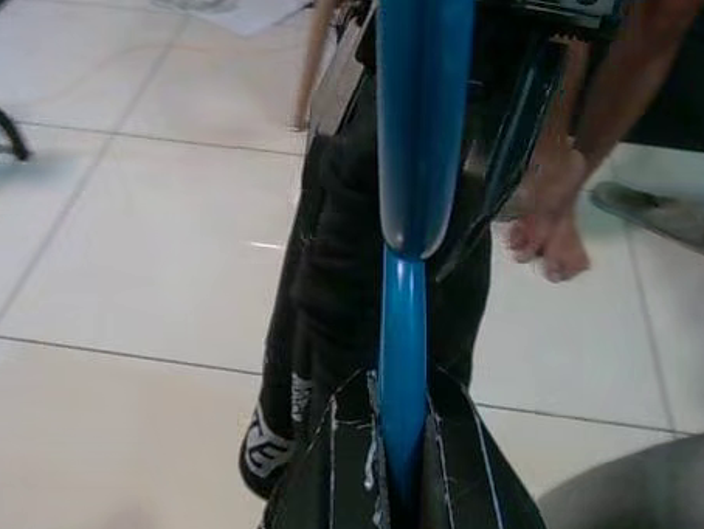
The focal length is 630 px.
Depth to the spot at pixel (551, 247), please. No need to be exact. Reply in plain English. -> From the look of it, the spot at pixel (551, 247) is 115 cm from the camera.
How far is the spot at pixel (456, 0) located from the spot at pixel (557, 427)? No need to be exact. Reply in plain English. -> Measured in 3D, the distance from the spot at pixel (456, 0) to the spot at pixel (557, 427) is 94 cm.
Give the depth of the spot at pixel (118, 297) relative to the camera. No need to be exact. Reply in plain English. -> The camera sees the spot at pixel (118, 297) at a depth of 99 cm.
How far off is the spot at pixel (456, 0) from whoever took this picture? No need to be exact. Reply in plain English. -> From the look of it, the spot at pixel (456, 0) is 7 cm from the camera.
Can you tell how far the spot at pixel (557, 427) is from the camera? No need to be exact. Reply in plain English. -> The spot at pixel (557, 427) lies at roughly 92 cm from the camera.
